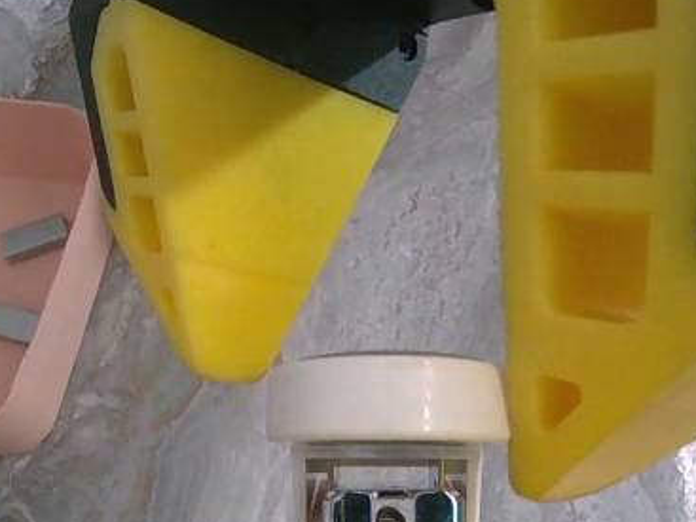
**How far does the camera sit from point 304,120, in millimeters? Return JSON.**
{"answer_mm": 138}

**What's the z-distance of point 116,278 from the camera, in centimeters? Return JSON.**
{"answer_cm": 30.0}

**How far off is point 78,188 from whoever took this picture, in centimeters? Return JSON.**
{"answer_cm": 32.0}

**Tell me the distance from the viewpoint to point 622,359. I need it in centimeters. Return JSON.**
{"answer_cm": 6.2}

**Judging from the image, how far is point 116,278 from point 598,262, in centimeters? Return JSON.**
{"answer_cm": 25.9}

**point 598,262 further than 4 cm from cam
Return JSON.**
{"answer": true}

